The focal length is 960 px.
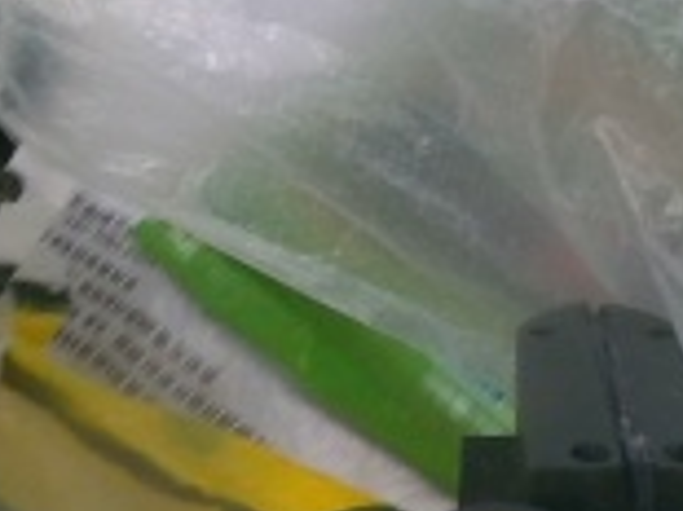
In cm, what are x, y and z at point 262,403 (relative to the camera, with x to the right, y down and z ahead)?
(-1.1, 2.2, 14.4)

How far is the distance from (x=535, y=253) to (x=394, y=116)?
2.9 cm

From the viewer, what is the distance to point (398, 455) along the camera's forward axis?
0.133 meters

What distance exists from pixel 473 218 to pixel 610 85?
0.029m

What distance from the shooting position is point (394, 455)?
5.26 inches

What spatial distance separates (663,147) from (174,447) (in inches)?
3.25

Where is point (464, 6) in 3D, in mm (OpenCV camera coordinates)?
(18, -36, 140)

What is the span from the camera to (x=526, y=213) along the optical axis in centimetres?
13.3

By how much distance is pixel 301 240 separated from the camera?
140 millimetres

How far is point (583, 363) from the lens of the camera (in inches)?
3.63

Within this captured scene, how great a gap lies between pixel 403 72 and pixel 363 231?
0.024 metres

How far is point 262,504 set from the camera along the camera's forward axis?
13.5 centimetres

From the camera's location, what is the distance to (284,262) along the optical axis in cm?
13.8

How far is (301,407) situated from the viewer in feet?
0.463

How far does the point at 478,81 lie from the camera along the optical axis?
0.140m

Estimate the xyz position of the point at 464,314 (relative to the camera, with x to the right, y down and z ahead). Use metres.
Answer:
(0.017, 0.008, 0.129)
